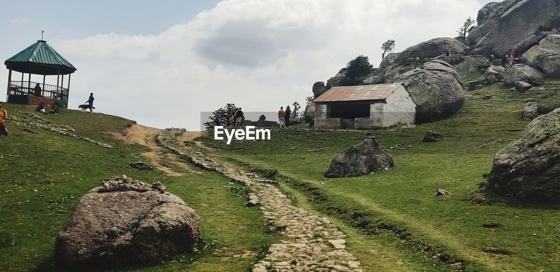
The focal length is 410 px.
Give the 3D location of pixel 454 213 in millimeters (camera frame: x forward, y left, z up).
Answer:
(17621, -7791, -3462)

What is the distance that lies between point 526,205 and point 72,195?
2121 cm

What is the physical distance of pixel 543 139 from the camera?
19281 millimetres

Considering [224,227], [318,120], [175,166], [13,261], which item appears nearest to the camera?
[13,261]

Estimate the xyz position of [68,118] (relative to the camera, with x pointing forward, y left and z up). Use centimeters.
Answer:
(4679, 2278, 187)

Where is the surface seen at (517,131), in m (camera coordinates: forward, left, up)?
(38.75, -23.67, 0.42)

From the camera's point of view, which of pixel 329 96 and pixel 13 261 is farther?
pixel 329 96

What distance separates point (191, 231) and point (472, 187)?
1573 cm

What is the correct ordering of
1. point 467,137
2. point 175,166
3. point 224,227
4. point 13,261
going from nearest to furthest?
point 13,261
point 224,227
point 175,166
point 467,137

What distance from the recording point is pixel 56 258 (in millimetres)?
12519

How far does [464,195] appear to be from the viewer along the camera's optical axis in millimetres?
20612

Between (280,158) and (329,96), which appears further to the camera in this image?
(329,96)

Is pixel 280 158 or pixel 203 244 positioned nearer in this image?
pixel 203 244

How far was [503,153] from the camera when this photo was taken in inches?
823

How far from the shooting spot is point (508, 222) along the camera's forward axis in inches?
620

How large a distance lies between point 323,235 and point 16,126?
29.8 meters

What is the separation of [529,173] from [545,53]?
63.0 meters

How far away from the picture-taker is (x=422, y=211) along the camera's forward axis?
60.6 feet

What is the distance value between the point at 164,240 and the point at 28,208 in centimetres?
770

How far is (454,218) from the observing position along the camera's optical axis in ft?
55.6

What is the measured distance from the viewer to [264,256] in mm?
13387

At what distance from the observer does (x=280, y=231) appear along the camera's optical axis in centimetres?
1685

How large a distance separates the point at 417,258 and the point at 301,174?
18.4 m
